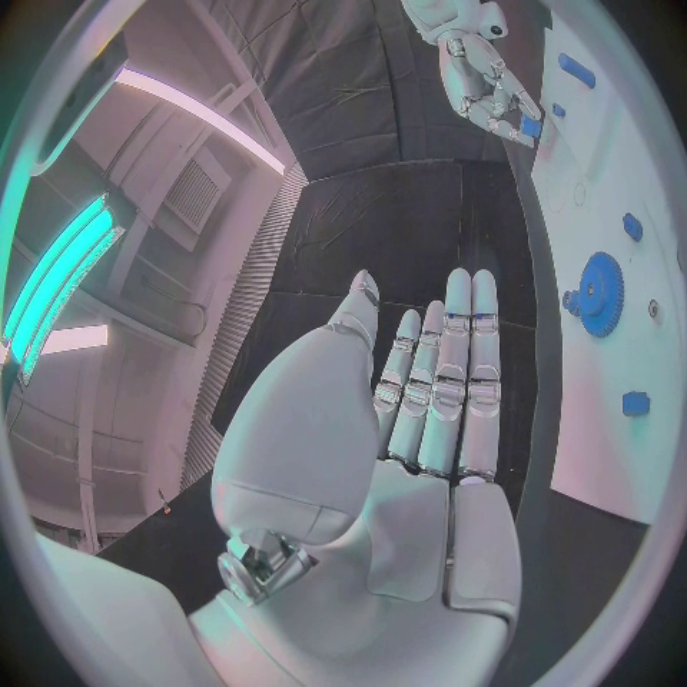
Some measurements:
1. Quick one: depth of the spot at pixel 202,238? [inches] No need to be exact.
59 inches
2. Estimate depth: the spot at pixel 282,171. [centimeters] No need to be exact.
160 centimeters
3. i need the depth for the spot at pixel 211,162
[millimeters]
1362 millimeters
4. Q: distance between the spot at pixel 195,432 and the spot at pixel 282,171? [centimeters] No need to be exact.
199 centimeters
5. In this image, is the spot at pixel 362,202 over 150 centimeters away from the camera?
nope
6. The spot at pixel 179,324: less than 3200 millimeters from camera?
yep
